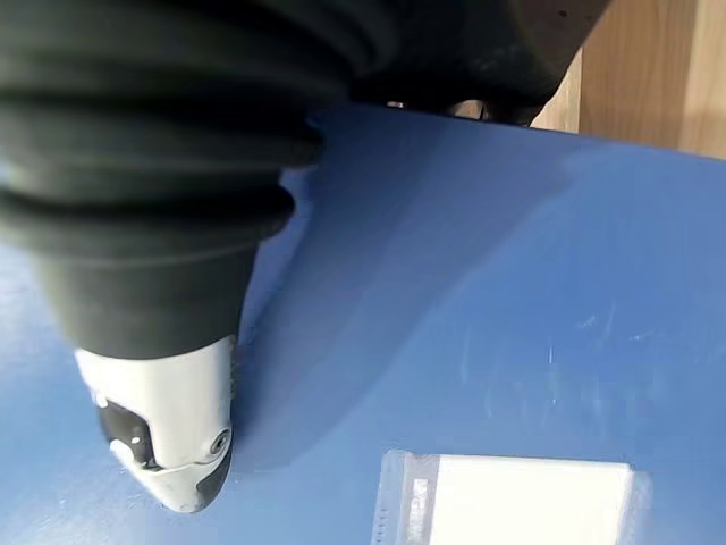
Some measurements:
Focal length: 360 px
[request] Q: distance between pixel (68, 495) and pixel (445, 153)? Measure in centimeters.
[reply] roughly 11.6 centimeters
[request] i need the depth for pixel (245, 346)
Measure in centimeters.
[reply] Roughly 8.5 centimeters.
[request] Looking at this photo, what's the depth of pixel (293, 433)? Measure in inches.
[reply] It's roughly 3.4 inches from the lens.
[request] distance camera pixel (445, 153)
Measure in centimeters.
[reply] The depth is 7.6 centimeters.
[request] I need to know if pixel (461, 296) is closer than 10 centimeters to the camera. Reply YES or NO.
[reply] YES
